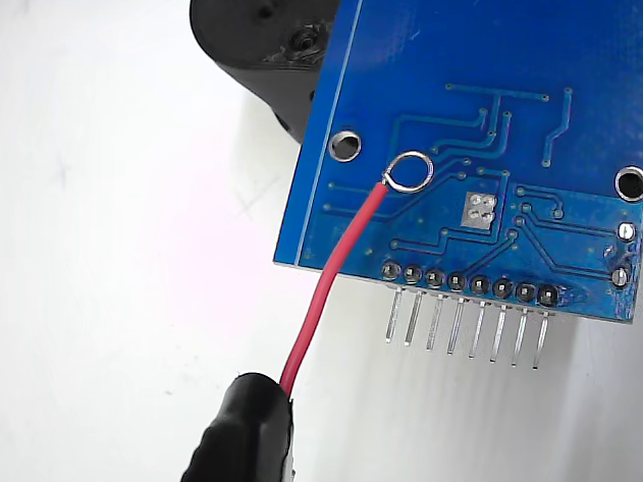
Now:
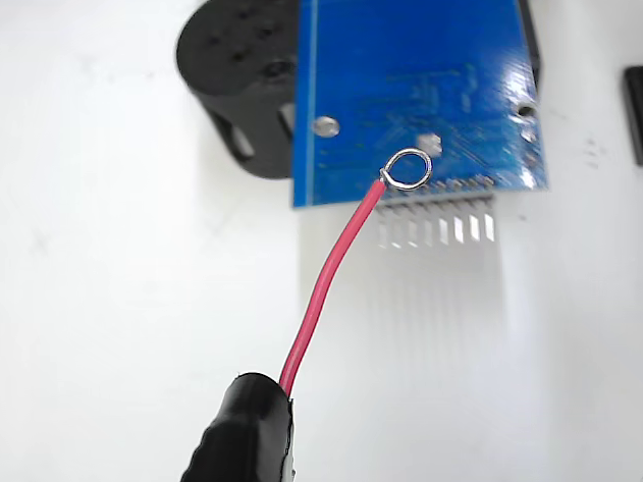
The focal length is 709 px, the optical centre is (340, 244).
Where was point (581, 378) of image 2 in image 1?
out of view
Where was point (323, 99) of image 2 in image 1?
[348, 104]
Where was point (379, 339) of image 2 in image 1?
[399, 392]
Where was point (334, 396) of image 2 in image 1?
[331, 445]
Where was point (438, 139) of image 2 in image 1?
[493, 203]
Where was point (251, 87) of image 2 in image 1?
[269, 61]
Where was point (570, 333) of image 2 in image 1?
[626, 446]
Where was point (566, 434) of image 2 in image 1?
out of view
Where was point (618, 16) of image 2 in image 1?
out of view
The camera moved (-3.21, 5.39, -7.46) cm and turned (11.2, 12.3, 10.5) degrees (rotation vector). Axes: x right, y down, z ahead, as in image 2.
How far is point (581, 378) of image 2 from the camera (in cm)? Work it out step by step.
Match in image 1: out of view, so can't triangulate
Estimated depth ≈ 27.0 cm
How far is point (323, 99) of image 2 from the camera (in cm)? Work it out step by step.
Match in image 1: (348, 104)
Lens distortion: small
With the camera's turn undone = (348, 104) rotated by (-11.2, -12.3, -10.5) degrees = (182, 257)
Parallax in y = 257 − 99 = 158 px
Pixels from centre = 257 − 244 = 13 px
Depth = (focal length × move down − pixels from centre × move ahead) ÷ parallax = (709 × 5.39 − 13 × (-7.46)) ÷ 158 = (3821.51 − (-96.98)) ÷ 158 = 3918.49 ÷ 158 = 24.8 cm
